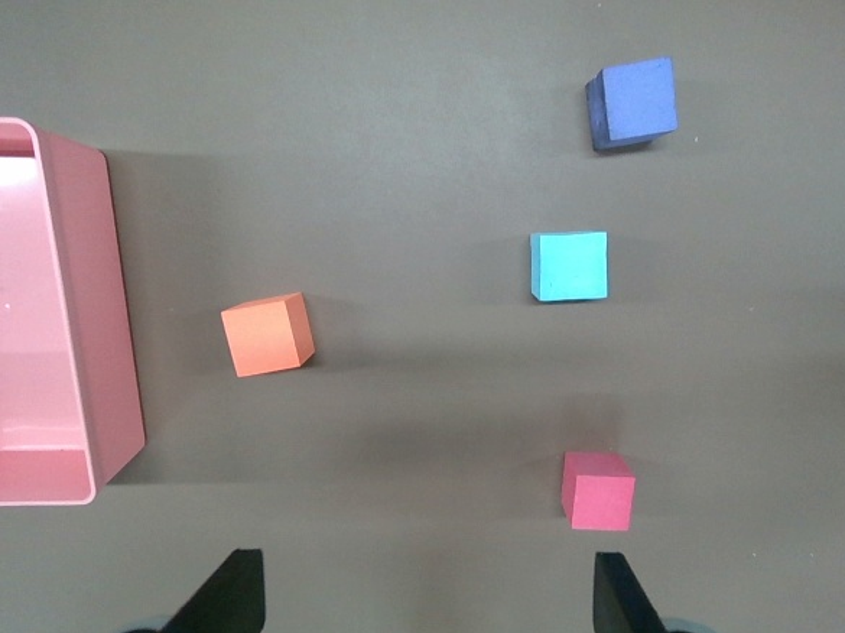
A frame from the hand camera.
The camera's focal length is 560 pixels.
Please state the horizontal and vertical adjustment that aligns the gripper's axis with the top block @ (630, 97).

right: 14.7 centimetres and up: 24.9 centimetres

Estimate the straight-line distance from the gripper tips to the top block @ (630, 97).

43.6 centimetres

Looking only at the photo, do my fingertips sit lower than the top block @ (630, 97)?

yes

